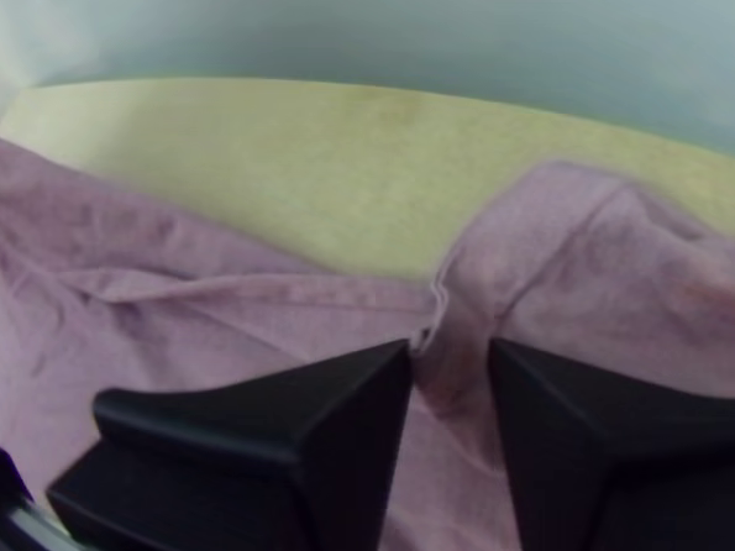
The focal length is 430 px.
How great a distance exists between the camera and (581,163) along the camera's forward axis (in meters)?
0.143

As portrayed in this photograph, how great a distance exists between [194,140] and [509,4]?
171 mm

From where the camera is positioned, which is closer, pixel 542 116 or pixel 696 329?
pixel 696 329

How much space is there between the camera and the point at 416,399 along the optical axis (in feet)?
0.374

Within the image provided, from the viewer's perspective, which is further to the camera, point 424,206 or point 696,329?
point 424,206

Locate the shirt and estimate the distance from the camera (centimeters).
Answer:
(604, 276), 10.6 centimeters

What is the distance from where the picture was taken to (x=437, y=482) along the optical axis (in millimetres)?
111

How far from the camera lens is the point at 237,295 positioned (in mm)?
139

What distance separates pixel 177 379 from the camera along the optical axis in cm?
13.9

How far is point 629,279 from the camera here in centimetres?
10.4

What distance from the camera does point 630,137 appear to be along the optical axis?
140mm

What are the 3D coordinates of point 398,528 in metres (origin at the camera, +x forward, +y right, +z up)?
(0.116, 0.006, -0.079)

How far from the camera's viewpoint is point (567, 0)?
138 millimetres

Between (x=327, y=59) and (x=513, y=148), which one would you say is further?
(x=327, y=59)

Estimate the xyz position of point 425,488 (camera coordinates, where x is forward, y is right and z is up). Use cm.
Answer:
(11.4, 1.4, -6.3)

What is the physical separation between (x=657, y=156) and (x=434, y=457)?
0.458 feet

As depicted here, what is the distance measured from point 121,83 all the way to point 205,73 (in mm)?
77

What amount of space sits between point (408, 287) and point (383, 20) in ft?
0.473
